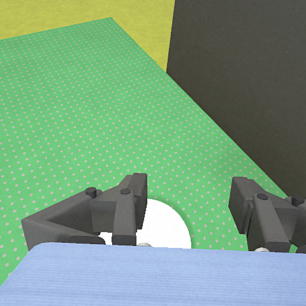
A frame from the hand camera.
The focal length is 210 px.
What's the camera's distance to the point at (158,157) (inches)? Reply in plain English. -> About 18.6 inches.
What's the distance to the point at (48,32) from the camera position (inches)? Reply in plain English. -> About 27.8 inches.
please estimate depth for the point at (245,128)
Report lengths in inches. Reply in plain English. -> Close to 33.4 inches.
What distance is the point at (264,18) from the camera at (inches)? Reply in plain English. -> The point at (264,18) sits about 23.8 inches away.
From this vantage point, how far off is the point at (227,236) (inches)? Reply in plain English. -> The camera is 15.3 inches from the point at (227,236).
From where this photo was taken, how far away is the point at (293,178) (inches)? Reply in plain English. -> 29.7 inches from the camera.
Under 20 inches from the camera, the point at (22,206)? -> yes
